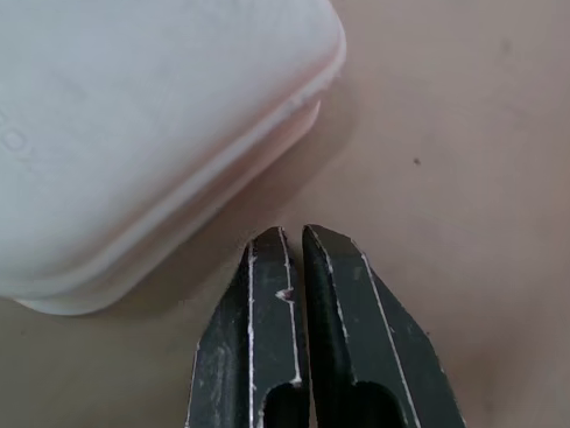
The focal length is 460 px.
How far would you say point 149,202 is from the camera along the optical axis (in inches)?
2.90

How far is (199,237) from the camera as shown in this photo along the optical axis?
99 millimetres

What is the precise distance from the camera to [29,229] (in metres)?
0.07

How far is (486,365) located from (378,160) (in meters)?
0.05

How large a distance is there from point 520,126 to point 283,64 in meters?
0.08

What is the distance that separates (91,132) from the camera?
0.241ft

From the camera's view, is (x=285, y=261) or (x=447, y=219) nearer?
(x=285, y=261)

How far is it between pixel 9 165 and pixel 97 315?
1.37 inches

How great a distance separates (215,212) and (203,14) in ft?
0.13

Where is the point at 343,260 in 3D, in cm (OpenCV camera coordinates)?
(0.9, 0.8, 7.7)

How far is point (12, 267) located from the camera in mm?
71

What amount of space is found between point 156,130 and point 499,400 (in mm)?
87

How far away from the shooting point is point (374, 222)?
0.11 metres

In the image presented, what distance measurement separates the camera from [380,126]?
119 mm

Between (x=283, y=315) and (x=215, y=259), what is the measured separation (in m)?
0.04

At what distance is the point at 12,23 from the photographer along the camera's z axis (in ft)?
0.26

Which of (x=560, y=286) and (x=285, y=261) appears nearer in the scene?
(x=285, y=261)

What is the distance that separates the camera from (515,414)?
0.10m

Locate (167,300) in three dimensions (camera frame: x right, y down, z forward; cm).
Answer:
(-2.4, 1.8, 9.3)

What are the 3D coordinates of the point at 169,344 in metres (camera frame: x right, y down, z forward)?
(-0.023, 0.026, 0.091)
